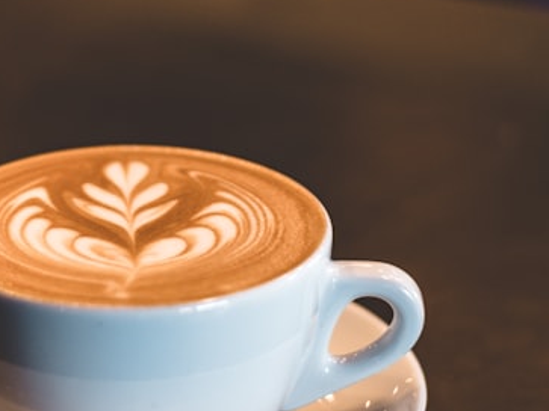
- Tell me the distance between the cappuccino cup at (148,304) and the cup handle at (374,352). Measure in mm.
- approx 78 mm
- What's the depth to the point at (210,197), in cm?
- Approximately 68.8 cm.
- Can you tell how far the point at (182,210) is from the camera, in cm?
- I'd estimate 68.2 cm.
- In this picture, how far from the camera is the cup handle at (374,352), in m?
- The depth is 0.677 m.
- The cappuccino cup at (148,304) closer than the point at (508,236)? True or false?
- True.
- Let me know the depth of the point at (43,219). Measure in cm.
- About 67.9 cm.
